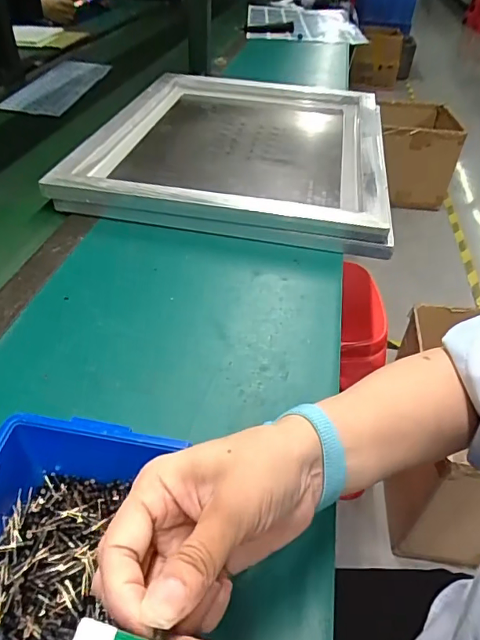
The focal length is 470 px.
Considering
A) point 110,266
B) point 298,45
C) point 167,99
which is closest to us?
point 110,266

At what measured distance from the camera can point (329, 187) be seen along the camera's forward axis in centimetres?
63.7

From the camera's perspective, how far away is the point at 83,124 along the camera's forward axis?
72.7 centimetres

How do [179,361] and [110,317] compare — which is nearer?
[179,361]

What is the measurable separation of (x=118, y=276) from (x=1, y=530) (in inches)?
11.45

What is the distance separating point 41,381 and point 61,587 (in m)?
0.17

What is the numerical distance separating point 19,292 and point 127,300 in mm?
107

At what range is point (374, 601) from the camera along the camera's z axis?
1.514 feet

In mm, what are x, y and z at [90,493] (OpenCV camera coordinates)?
(-92, 107, 286)

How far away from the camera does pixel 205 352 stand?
416 mm

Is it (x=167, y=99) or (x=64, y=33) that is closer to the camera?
(x=167, y=99)

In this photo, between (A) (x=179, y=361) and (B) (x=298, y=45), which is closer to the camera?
(A) (x=179, y=361)

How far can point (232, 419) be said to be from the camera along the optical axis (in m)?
0.38

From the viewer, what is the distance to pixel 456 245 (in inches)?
87.41

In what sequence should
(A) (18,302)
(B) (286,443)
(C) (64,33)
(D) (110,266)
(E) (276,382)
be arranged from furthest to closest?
1. (C) (64,33)
2. (D) (110,266)
3. (A) (18,302)
4. (E) (276,382)
5. (B) (286,443)

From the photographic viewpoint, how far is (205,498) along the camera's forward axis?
8.09 inches

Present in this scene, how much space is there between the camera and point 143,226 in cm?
57.0

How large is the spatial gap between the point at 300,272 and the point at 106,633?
1.347ft

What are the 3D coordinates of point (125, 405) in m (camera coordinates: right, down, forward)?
(-0.092, 0.068, 0.373)

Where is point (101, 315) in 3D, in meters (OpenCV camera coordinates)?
(-0.136, -0.004, 0.456)

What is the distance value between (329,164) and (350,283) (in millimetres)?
287

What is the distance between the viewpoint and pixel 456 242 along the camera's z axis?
223.7cm

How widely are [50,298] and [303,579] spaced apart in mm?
339
